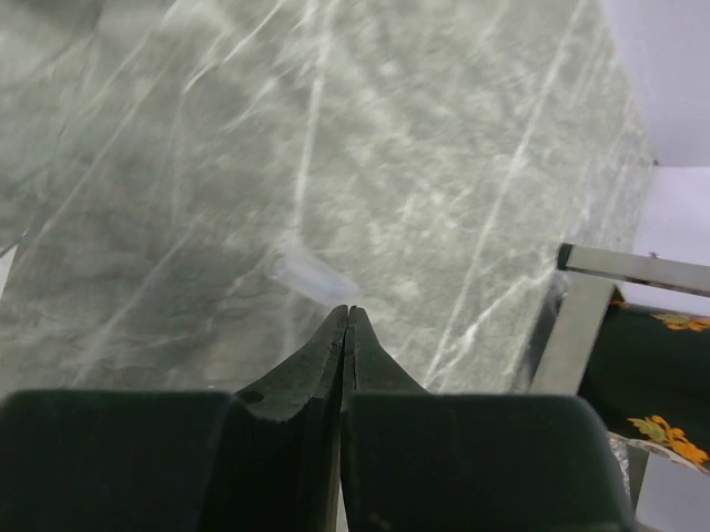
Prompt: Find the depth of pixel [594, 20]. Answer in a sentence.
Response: It's 330 mm away.

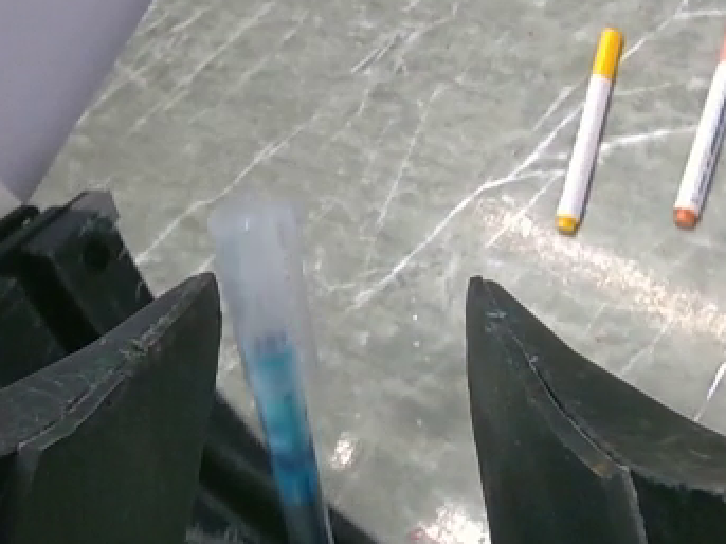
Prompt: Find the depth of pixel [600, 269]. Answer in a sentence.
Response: It's 451 mm away.

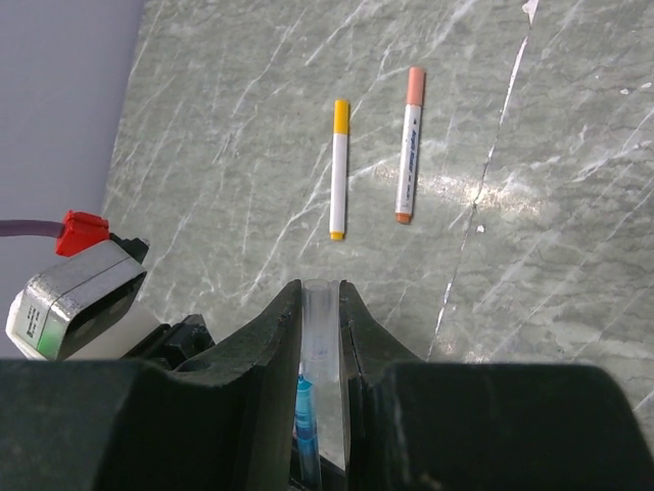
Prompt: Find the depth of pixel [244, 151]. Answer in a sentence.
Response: It's 423 mm away.

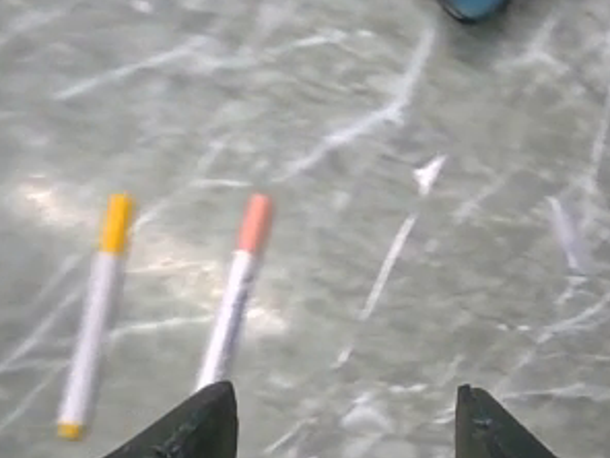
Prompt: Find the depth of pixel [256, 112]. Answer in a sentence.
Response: It's 441 mm away.

